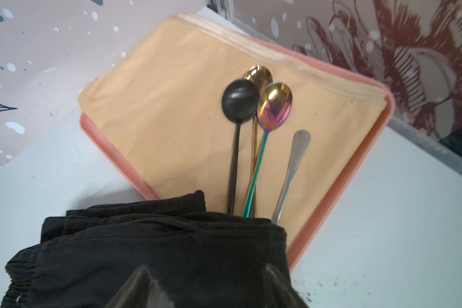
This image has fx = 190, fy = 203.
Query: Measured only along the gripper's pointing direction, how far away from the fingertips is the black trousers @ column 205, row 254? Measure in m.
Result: 0.038 m
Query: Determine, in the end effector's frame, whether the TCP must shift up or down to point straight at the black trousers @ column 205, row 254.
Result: down
